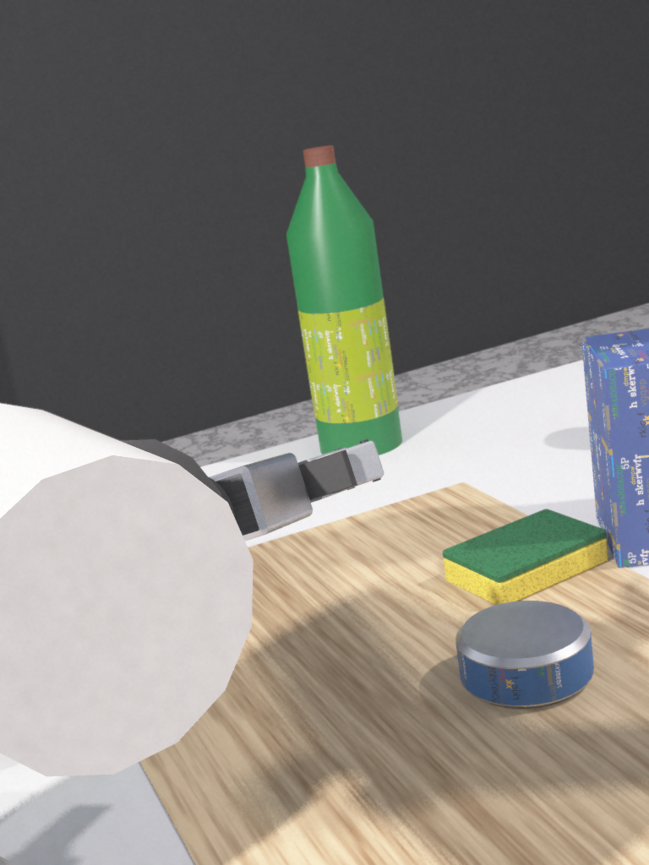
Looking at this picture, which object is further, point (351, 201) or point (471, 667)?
point (351, 201)

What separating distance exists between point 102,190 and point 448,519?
262.1cm

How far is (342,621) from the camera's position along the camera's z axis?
2.882 feet

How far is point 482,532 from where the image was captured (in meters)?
0.995

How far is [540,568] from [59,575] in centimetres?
55.3

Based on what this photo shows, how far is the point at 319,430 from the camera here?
1240 millimetres

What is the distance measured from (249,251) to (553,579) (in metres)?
2.896

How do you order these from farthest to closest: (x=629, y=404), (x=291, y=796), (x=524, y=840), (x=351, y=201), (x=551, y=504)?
(x=351, y=201)
(x=551, y=504)
(x=629, y=404)
(x=291, y=796)
(x=524, y=840)

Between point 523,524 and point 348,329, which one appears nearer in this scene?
point 523,524

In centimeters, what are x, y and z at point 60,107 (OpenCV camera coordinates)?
(-73.7, -90.7, 332.1)

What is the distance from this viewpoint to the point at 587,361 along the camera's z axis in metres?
0.919

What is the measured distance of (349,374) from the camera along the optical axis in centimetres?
119.4

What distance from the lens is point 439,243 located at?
3972mm

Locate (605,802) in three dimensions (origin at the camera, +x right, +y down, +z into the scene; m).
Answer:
(0.149, 0.197, 0.632)

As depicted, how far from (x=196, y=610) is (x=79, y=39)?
10.443 ft

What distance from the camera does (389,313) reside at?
394.2 cm

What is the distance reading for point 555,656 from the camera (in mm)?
719

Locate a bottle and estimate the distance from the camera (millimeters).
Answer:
[341, 312], 1175 millimeters
